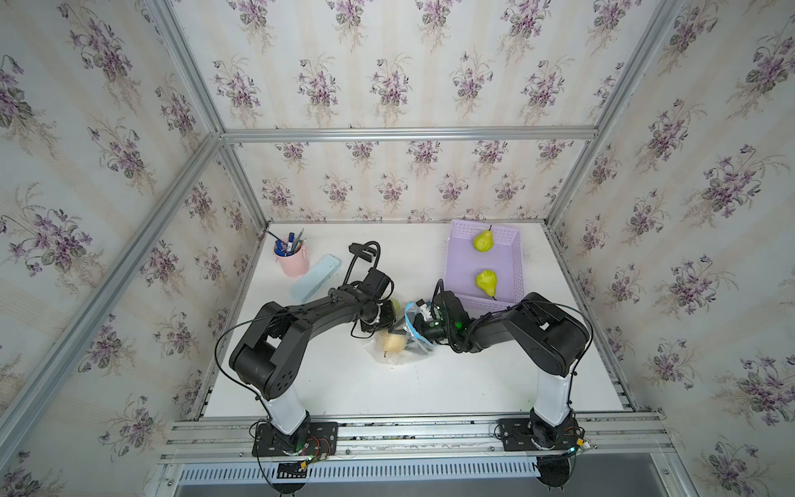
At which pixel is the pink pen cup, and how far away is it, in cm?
(295, 264), 105.7 cm
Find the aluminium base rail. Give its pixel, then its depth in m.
(459, 452), 0.733 m
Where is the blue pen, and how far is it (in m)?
(291, 235), 1.016 m
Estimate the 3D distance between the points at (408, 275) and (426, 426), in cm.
48.3
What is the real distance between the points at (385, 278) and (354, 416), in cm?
37.4
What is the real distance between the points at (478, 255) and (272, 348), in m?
0.807
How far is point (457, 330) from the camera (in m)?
0.775
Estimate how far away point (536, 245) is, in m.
1.167
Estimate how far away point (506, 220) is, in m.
1.283
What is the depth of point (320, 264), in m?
1.075
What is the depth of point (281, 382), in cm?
46.7
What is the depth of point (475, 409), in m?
0.796
